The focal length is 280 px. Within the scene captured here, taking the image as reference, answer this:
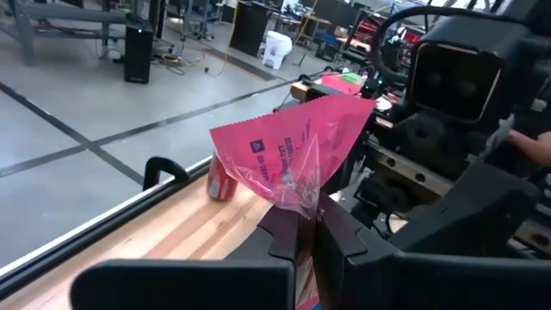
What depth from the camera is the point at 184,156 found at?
2.21m

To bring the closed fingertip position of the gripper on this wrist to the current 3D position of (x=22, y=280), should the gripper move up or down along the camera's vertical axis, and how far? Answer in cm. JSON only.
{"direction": "down", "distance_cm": 13.6}

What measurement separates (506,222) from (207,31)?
6.02m

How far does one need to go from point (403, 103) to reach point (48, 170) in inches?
81.94

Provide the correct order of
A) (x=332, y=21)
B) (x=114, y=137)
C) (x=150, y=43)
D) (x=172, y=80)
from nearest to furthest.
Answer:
(x=114, y=137), (x=150, y=43), (x=172, y=80), (x=332, y=21)

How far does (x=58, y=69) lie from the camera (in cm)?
277.3

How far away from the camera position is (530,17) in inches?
6.32

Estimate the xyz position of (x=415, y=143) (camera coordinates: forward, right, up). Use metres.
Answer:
(0.171, 0.085, 0.009)

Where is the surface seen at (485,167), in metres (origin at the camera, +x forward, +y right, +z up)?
(0.133, 0.100, -0.005)

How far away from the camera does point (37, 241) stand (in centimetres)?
128.1

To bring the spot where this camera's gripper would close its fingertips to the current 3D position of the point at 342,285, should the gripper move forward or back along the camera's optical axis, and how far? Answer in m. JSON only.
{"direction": "back", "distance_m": 0.048}

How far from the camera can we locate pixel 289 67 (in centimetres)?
545.7

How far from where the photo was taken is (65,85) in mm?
2550

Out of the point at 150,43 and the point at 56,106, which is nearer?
the point at 56,106

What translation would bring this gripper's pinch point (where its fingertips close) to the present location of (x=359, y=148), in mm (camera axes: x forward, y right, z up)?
(77, 45, 25)

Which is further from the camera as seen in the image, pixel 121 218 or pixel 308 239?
pixel 121 218

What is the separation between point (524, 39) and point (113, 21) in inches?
151.32

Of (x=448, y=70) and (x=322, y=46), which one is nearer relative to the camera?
(x=448, y=70)

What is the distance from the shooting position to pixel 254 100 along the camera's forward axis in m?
3.72

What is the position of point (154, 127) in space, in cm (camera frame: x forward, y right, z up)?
(242.0, -106.8, 25.7)

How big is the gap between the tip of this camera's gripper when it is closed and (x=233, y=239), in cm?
44.7

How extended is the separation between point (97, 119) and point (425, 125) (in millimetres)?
2635

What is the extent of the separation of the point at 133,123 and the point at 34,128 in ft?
2.13

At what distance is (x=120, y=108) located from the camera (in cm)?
252.4

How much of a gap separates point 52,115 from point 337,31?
4150 mm

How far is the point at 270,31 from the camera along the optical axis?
5.03 m

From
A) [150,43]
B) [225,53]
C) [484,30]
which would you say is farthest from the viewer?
[225,53]
